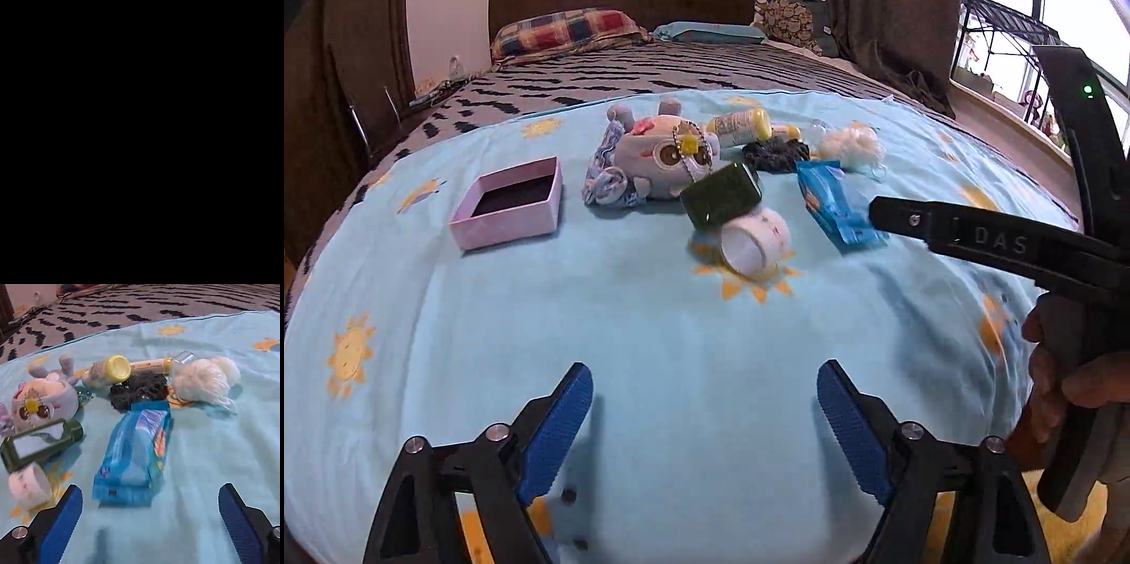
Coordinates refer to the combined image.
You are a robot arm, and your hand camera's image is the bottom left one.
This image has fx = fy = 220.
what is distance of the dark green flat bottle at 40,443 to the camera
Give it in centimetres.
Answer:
About 17.0 centimetres.
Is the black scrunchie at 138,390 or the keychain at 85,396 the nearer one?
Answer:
The black scrunchie sits closer.
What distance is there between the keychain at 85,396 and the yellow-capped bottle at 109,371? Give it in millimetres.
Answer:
Somewhere around 61 millimetres.
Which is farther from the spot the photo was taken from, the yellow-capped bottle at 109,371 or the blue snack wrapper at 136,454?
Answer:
I'd go with the yellow-capped bottle.
